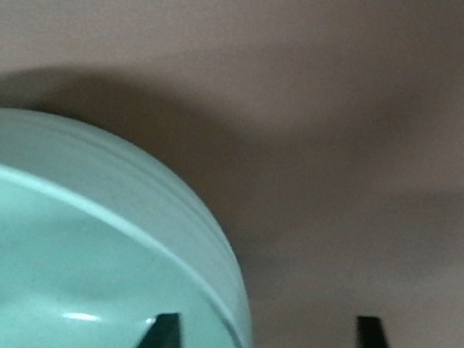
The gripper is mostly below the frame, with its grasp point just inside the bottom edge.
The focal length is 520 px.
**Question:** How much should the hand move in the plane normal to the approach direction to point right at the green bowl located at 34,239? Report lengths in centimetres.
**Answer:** left by 8 cm, then up by 3 cm

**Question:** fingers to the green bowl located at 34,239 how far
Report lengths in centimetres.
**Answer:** 9 cm

